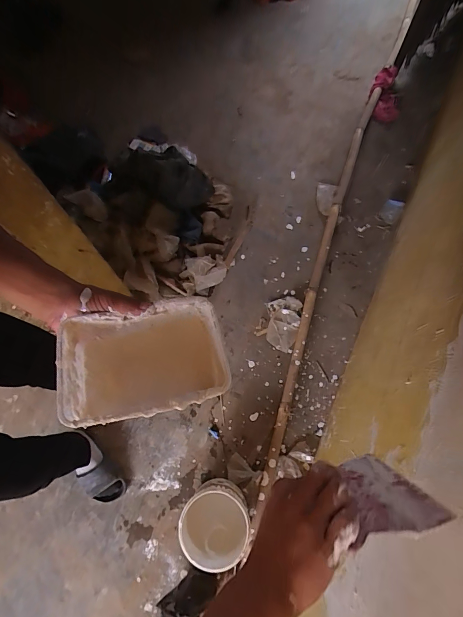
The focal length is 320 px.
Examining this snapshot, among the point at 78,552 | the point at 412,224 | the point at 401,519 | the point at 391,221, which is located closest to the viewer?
the point at 401,519

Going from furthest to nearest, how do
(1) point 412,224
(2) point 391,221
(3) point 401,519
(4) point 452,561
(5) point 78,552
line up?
1. (2) point 391,221
2. (1) point 412,224
3. (5) point 78,552
4. (4) point 452,561
5. (3) point 401,519

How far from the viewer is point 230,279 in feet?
4.063

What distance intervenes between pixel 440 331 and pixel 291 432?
63.7cm

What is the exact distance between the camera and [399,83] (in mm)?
1451

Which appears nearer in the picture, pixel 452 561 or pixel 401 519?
pixel 401 519

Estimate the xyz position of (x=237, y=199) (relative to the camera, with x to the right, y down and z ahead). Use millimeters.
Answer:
(24, -473, 1408)

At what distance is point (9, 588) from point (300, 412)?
989 millimetres

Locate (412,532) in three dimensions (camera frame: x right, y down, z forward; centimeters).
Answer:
(16.1, 19.9, 28.8)

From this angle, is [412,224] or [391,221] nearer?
[412,224]

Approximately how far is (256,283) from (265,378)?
35.8cm

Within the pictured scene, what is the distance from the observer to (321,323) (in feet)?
3.874

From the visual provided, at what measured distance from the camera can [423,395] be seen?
548 millimetres

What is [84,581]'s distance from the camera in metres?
0.936

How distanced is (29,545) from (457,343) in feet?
4.059

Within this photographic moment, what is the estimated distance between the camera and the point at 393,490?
343 mm

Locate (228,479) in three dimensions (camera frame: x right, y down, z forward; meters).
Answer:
(-0.010, 0.533, 1.011)

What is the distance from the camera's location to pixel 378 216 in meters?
1.282

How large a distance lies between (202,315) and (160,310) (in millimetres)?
52

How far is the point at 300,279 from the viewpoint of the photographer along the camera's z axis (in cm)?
123.1

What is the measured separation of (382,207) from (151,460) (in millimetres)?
1270

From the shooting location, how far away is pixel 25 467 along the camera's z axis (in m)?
0.680

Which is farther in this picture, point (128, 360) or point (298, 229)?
point (298, 229)
